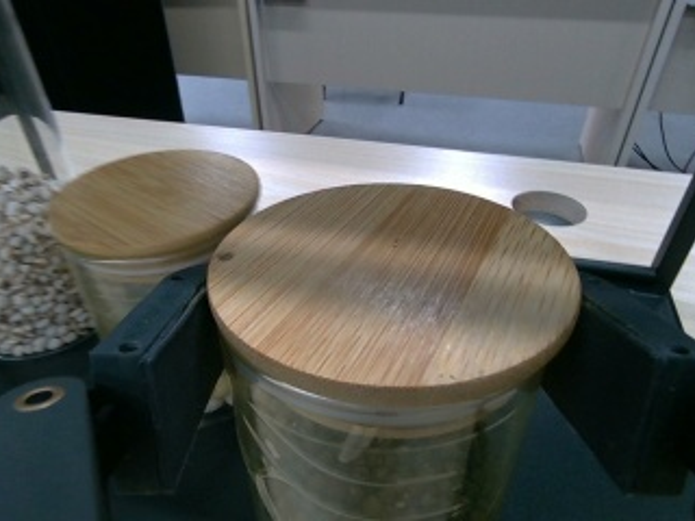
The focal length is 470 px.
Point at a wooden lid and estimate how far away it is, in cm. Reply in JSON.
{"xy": [396, 289], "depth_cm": 7.8}
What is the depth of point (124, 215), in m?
0.15
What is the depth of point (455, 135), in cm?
214.7
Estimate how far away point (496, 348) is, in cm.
6.7
